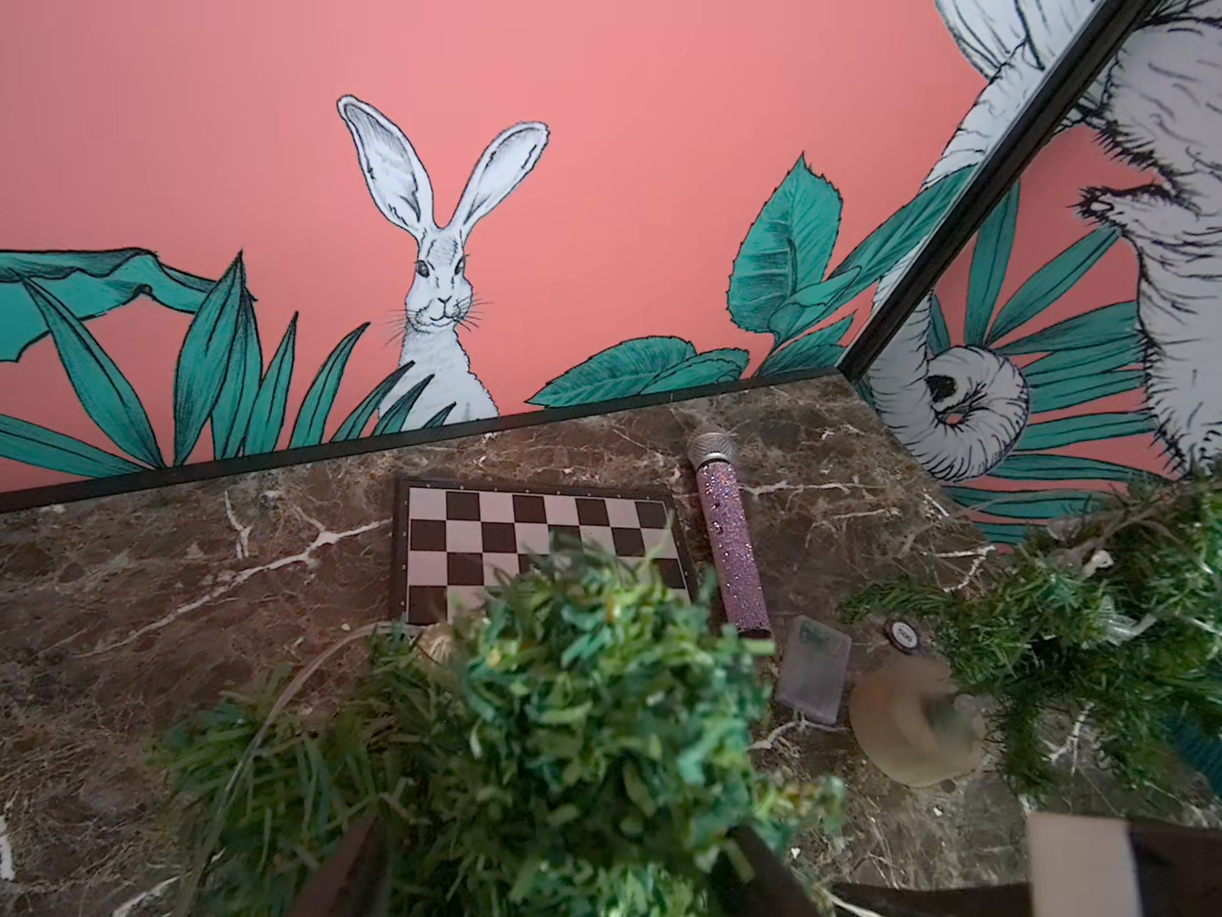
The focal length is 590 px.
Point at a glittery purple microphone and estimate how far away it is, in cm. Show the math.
Location: (713, 445)
Endpoints: (707, 432), (754, 637)
Apparent size = √((754 - 707)² + (637 - 432)²) = 210 px
Real size ≈ 22.2 cm
Distance = focal length · real size / apparent size = 590 · 22.2 / 210 = 62.4 cm
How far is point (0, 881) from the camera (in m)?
0.35
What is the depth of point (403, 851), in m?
0.13
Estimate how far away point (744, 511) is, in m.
0.67
